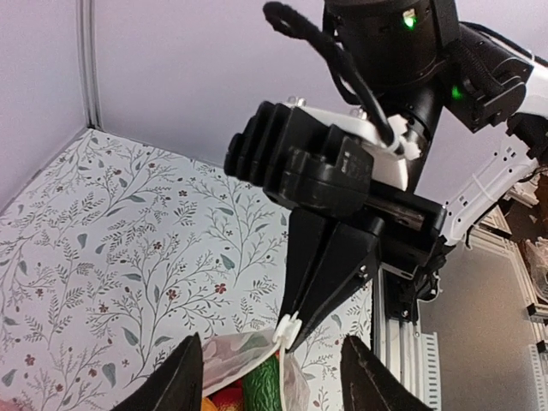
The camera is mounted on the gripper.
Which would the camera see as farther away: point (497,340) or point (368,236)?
point (497,340)
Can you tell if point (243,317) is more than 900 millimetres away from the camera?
No.
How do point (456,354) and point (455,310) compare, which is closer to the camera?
point (456,354)
